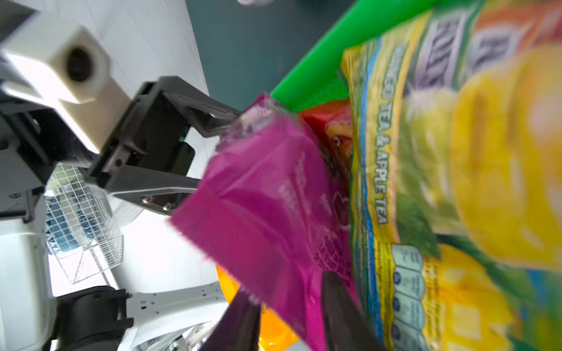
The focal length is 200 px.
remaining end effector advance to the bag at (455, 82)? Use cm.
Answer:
About 0.5cm
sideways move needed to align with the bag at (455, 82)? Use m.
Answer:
0.053m right
